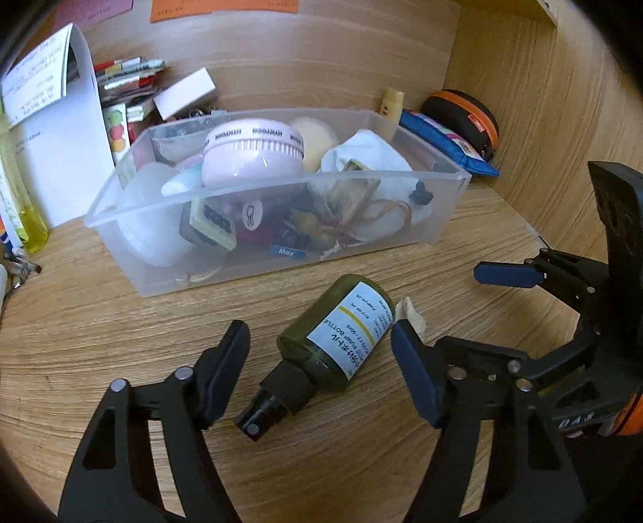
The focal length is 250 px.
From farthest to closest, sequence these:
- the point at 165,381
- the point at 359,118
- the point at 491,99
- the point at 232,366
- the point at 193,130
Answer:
1. the point at 491,99
2. the point at 359,118
3. the point at 193,130
4. the point at 232,366
5. the point at 165,381

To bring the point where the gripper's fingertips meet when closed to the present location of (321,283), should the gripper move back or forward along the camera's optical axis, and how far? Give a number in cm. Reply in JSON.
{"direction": "forward", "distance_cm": 4.1}

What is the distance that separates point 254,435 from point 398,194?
0.516 ft

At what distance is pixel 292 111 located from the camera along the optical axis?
22.5 centimetres

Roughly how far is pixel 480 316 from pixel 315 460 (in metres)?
0.16

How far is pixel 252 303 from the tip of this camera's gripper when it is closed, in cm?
5.0

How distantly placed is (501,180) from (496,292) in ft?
0.89

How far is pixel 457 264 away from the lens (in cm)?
20.5

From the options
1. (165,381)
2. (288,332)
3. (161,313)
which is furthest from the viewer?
(161,313)

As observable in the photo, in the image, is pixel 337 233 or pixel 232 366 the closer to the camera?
pixel 232 366

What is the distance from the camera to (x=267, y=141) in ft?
0.36

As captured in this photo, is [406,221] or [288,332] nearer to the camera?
[288,332]

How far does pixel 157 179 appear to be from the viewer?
0.12m

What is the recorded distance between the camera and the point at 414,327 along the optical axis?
0.14 metres

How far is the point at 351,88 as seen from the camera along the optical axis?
34.1 cm

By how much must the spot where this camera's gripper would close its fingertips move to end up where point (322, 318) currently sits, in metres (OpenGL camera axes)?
(0.000, 0.009, 0.024)

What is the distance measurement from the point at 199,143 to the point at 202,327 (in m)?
0.20

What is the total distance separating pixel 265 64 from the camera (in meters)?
0.27

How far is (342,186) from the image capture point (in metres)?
0.13

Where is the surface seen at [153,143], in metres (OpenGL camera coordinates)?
(-0.174, 0.120, -0.190)

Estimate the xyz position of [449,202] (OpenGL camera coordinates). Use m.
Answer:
(0.104, 0.047, -0.179)

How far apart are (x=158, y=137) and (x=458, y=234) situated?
334 millimetres

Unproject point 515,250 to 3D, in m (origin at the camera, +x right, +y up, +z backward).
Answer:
(0.243, 0.013, -0.240)

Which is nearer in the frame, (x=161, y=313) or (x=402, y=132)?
(x=161, y=313)

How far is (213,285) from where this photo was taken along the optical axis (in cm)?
15.8

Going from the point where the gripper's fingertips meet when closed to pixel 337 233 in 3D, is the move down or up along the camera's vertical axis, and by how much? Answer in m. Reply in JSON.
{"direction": "up", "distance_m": 0.053}

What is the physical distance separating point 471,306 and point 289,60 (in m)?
0.39
